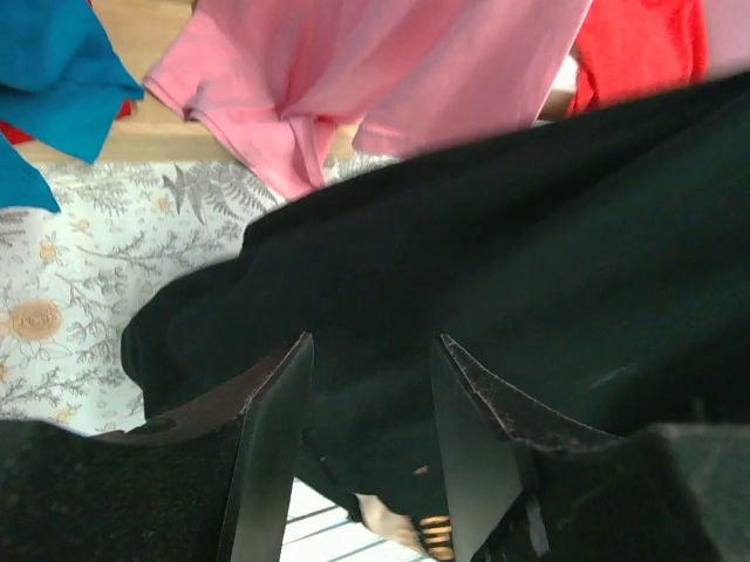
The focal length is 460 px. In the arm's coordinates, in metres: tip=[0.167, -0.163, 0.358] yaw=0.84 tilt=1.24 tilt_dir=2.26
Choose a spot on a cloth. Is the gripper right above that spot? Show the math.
Cloth: pixel (428, 75)
Where the gripper would land: (234, 410)
Error right in the image: about 0.087 m
Error up in the image: about 0.230 m
Image right, in the arm's axes = (cos(yaw), sin(yaw)) = (cos(0.84), sin(0.84)) = (0.667, 0.745)
Image up, in the arm's axes = (-sin(yaw), cos(yaw)) = (-0.745, 0.667)
Move = error right * image right + error up * image up = 0.087 * (0.667, 0.745) + 0.230 * (-0.745, 0.667) = (-0.113, 0.218) m
Target = tip + move = (0.167, -0.163) + (-0.113, 0.218) = (0.054, 0.055) m
Length of the move = sqrt((-0.113)^2 + 0.218^2) = 0.246 m
Lined up (within 0.02 m)? 0.246 >= 0.02, so no
